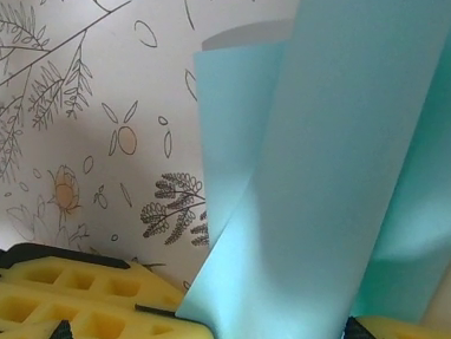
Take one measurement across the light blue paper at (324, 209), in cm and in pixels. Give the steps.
Physical size: about 2.6 cm
Opposite edges: (250, 183), (378, 228)
Apparent size = sqrt((378 - 250)^2 + (228 - 183)^2) = 136 px
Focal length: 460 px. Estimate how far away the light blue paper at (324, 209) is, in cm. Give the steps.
Distance from the camera = focal length * physical size / apparent size = 460 * 2.6 / 136 = 8.8 cm
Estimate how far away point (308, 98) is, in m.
0.08
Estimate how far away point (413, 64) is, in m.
0.07
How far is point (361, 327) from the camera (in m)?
0.08
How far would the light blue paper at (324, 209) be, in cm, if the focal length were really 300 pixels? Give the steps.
Distance from the camera = focal length * physical size / apparent size = 300 * 2.6 / 136 = 5.7 cm
